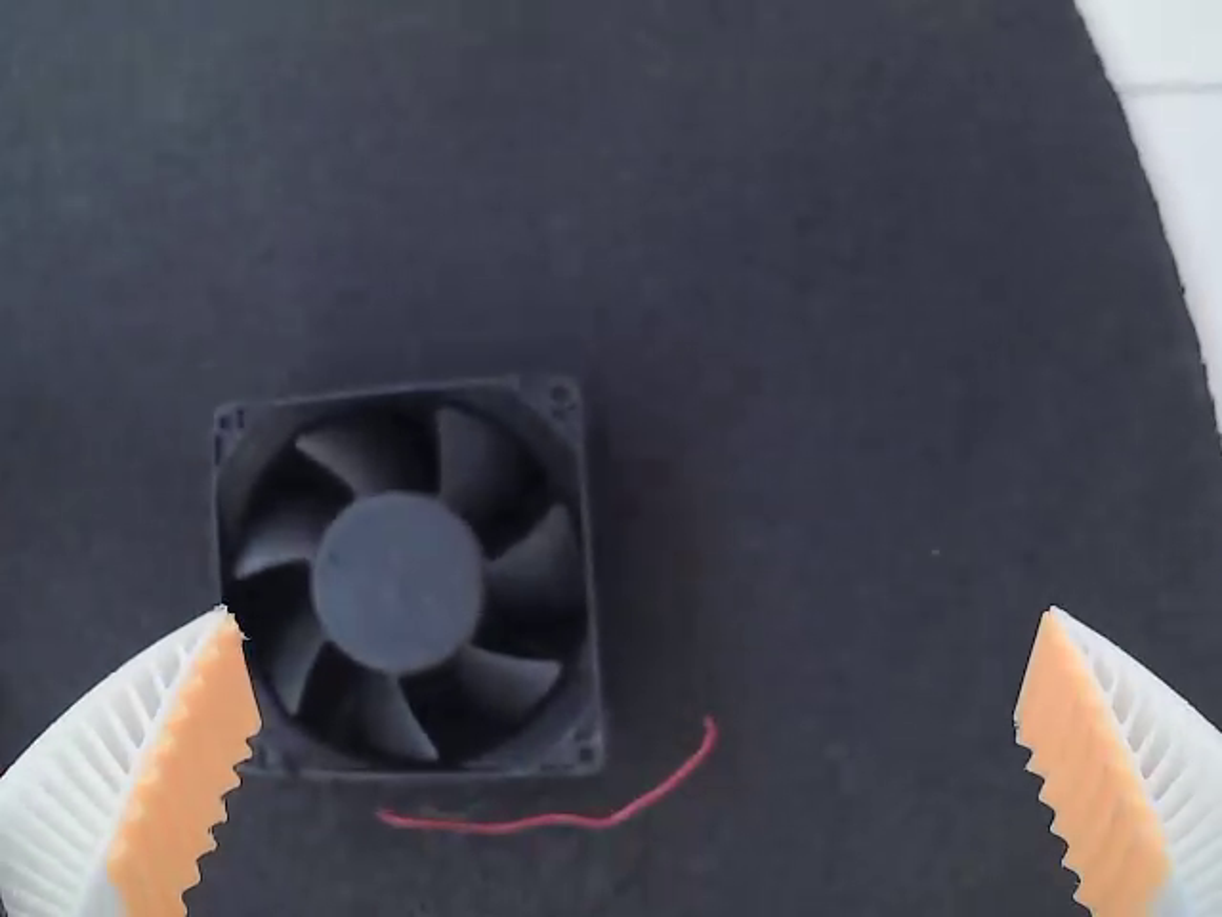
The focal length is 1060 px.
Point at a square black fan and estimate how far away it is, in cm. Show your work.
Location: (403, 575)
Opposite edges: (392, 388), (418, 777)
Apparent size = √((418 − 392)² + (777 − 388)²) = 390 px
Physical size ≈ 9.1 cm
Distance from the camera = focal length × physical size / apparent size = 1060 × 9.1 / 390 = 24.7 cm
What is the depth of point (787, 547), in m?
0.263
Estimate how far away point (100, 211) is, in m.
0.281
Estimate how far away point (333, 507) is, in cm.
24.5
